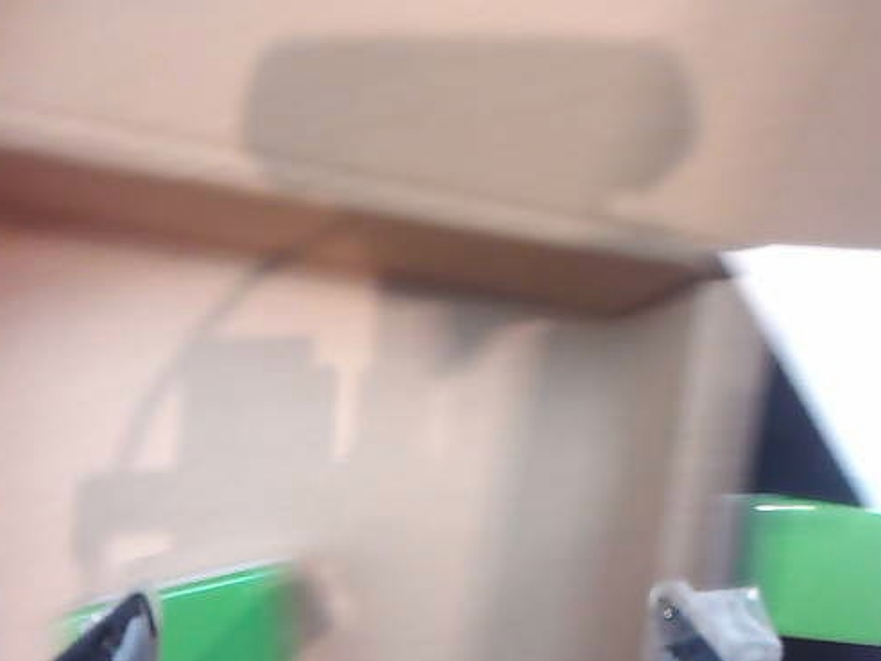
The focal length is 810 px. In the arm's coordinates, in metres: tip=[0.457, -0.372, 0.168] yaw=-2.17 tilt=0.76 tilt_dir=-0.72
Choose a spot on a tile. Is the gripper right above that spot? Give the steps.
Tile: pixel (222, 643)
Where the gripper would land: (387, 563)
Error right in the image ~ -0.035 m
Error up in the image ~ -0.015 m
Image right, in the arm's axes = (cos(yaw), sin(yaw)) = (cos(-2.17), sin(-2.17)) = (-0.564, -0.826)
Image up, in the arm's axes = (-sin(yaw), cos(yaw)) = (0.826, -0.564)
Move = error right * image right + error up * image up = -0.035 * (-0.564, -0.826) + (-0.015) * (0.826, -0.564) = (0.007, 0.037) m
Goal = tip + move = (0.457, -0.372) + (0.007, 0.037) = (0.464, -0.335) m
Length of the move = sqrt(0.007**2 + 0.037**2) = 0.038 m
Lined up (within 0.02 m)? 0.038 >= 0.02, so no
